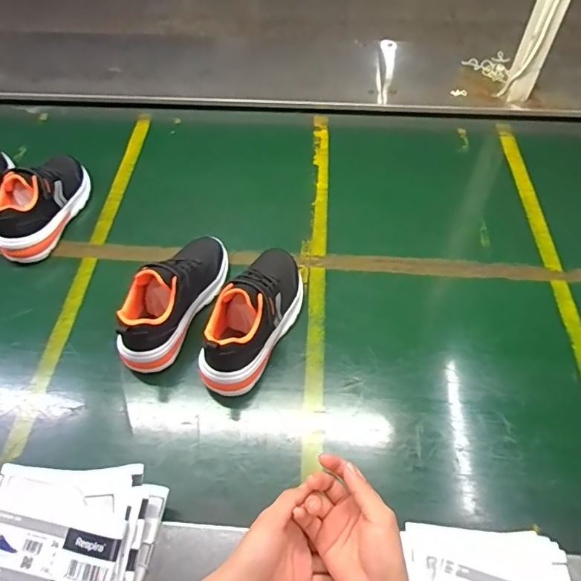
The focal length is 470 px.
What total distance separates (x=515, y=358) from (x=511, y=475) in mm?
159

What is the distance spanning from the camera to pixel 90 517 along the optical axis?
451mm

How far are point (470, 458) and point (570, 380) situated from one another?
0.590ft

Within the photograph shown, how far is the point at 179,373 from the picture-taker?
623 millimetres

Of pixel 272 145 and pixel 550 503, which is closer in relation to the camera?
pixel 550 503

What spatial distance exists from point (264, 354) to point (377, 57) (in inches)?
27.36

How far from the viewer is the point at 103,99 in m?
0.980

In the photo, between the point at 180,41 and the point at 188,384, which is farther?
the point at 180,41

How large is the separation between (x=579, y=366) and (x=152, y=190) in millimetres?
717

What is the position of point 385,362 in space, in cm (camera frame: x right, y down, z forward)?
(12.4, 9.4, 61.9)

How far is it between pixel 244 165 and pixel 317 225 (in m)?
0.203

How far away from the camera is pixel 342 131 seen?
916 mm

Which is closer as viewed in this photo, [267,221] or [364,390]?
[364,390]

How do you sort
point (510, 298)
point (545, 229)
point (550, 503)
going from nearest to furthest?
1. point (550, 503)
2. point (510, 298)
3. point (545, 229)

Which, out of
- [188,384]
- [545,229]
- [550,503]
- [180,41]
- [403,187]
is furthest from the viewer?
[180,41]

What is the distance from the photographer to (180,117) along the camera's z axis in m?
0.949

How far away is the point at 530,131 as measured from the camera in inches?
35.18

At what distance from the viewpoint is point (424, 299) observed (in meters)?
0.666

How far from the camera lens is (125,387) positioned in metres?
0.611

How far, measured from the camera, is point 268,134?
2.973ft

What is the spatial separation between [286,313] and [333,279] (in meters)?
0.111

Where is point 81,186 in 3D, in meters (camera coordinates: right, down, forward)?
(-0.353, -0.176, 0.799)

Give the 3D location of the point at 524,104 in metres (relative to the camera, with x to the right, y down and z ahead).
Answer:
(0.456, -0.363, 0.922)
